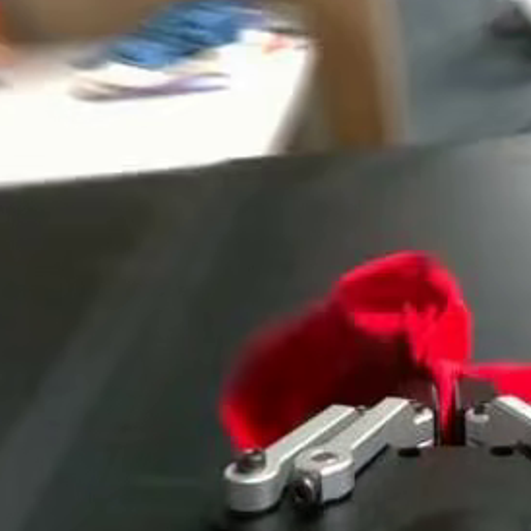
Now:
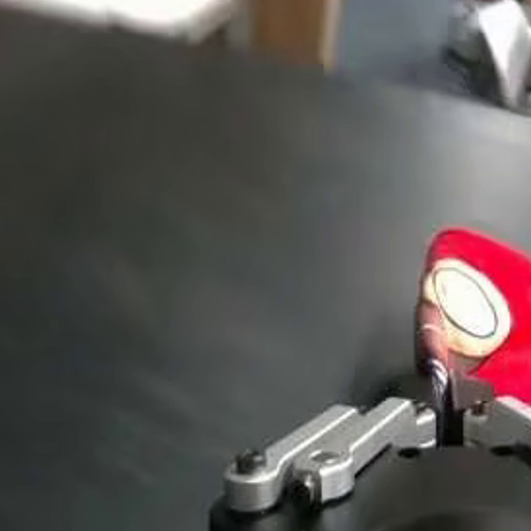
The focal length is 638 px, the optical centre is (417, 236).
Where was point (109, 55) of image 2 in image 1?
[239, 208]
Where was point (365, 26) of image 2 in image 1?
[406, 32]
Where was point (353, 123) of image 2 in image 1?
[462, 199]
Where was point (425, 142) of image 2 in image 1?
out of view
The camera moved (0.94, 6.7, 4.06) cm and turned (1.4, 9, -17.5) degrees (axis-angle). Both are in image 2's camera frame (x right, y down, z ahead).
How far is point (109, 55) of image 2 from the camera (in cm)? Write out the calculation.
In image 1: (239, 208)
Lens distortion: small
With the camera's turn undone = (239, 208) rotated by (-1.4, -9, 17.5) degrees = (143, 151)
Parallax in y = 151 − 55 = 96 px
Pixels from centre = 151 − 236 = -85 px
Depth = (focal length × move down − pixels from centre × move ahead) ÷ parallax = (638 × 6.7 − (-85) × 4.06) ÷ 96 = (4274.6 − (-345.1)) ÷ 96 = 4619.7 ÷ 96 = 48.1 cm
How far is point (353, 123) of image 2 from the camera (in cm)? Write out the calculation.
In image 1: (462, 199)
Lens distortion: small
With the camera's turn undone = (462, 199) rotated by (-1.4, -9, 17.5) degrees = (370, 214)
Parallax in y = 214 − 123 = 91 px
Pixels from centre = 214 − 236 = -22 px
Depth = (focal length × move down − pixels from centre × move ahead) ÷ parallax = (638 × 6.7 − (-22) × 4.06) ÷ 91 = (4274.6 − (-89.32)) ÷ 91 = 4363.92 ÷ 91 = 48.0 cm
